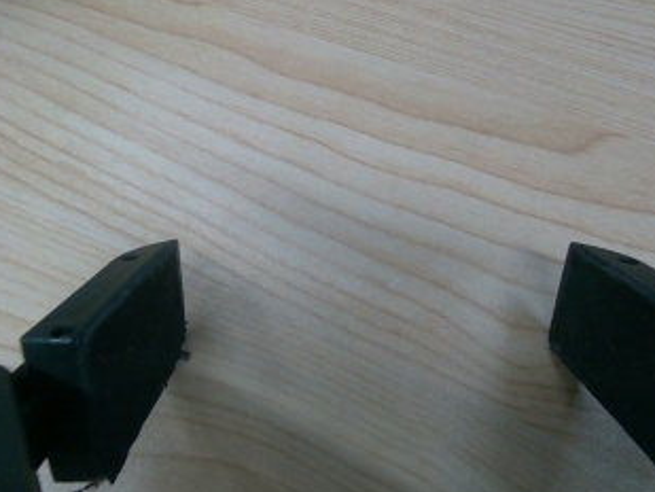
farthest of point (266,98) and point (107,314) ... Point (266,98).
distance camera to point (458,104) ... 13.4 cm.
point (372,293) depth ... 10.7 cm.
point (357,444) distance from point (372,293) ... 3.3 cm.
point (11,442) depth ... 5.0 cm.
point (266,98) distance from point (458,104) ... 5.6 cm.
